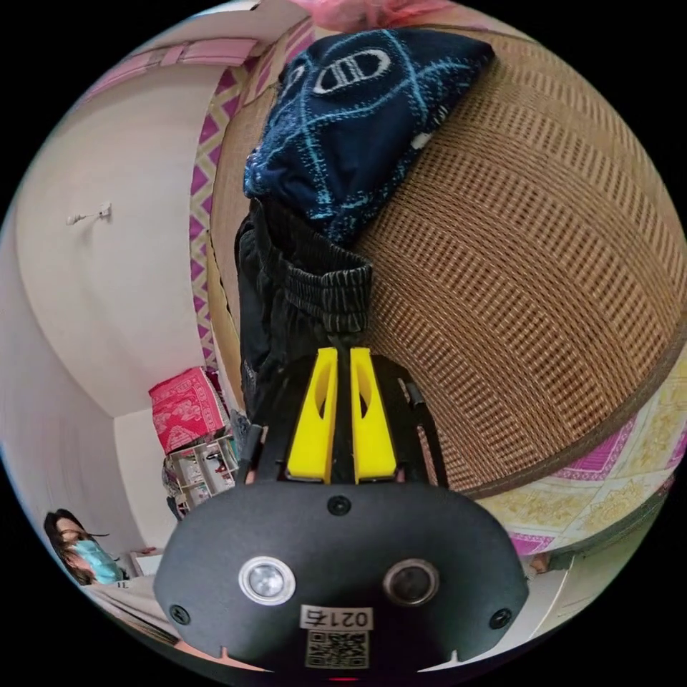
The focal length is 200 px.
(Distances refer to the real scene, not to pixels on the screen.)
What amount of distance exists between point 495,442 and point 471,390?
0.165 ft

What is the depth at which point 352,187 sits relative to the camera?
13.1 centimetres

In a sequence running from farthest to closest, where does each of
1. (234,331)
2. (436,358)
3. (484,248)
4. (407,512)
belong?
(234,331) → (436,358) → (484,248) → (407,512)

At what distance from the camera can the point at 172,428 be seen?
1893mm

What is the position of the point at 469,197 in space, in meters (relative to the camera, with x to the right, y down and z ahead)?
(0.084, -0.100, 0.097)

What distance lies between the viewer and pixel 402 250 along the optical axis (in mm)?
151

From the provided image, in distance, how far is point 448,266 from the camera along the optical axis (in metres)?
0.127

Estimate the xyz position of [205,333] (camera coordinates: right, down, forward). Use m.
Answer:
(-1.641, -0.163, 2.038)

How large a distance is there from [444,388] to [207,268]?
1917 mm

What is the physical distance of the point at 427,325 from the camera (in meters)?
0.153

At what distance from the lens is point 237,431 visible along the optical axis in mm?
1053

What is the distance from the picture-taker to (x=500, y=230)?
9.0 cm

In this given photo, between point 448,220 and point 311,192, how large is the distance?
12.4 cm

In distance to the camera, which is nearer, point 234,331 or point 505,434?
point 505,434

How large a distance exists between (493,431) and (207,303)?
2312mm

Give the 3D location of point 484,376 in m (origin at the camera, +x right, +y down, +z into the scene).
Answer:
(0.102, 0.021, 0.125)

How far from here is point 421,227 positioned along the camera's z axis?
0.132 m

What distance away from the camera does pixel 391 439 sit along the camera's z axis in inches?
2.68

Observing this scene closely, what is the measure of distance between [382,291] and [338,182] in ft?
0.349

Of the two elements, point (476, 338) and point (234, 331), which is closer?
point (476, 338)

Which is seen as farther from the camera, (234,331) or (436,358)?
(234,331)

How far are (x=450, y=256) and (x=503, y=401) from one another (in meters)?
0.111

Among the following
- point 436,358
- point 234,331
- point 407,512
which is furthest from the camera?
point 234,331
